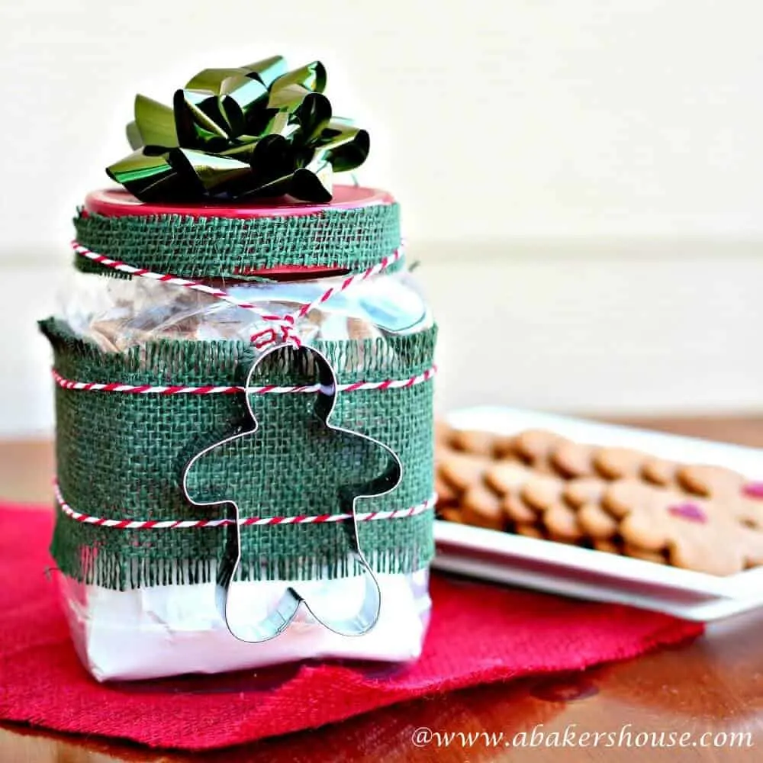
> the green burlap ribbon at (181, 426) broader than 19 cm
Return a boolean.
False
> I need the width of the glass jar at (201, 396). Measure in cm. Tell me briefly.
Maybe 12.7 cm.
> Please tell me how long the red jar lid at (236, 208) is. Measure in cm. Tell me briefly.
Approximately 10.4 cm.
